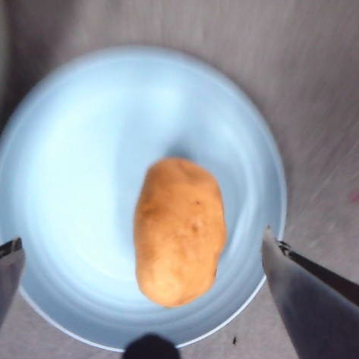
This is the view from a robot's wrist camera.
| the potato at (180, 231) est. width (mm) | 57 |
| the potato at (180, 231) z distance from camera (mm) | 199 |
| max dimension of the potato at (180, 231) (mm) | 91 |
